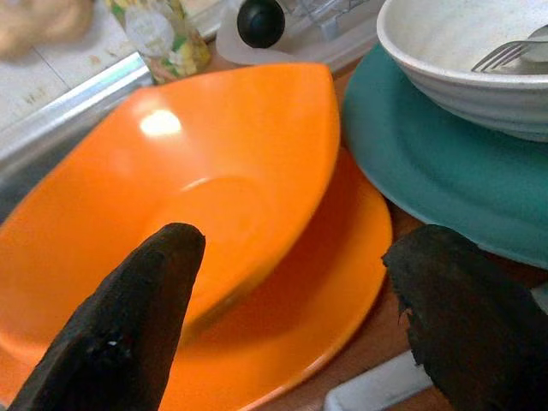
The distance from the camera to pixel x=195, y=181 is 24.1 cm.
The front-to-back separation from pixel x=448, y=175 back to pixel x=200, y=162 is 7.8 cm.
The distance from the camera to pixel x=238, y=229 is 20.4 cm.
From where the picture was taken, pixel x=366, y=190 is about 17.3 cm away.
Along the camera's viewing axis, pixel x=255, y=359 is 14.3 cm out.
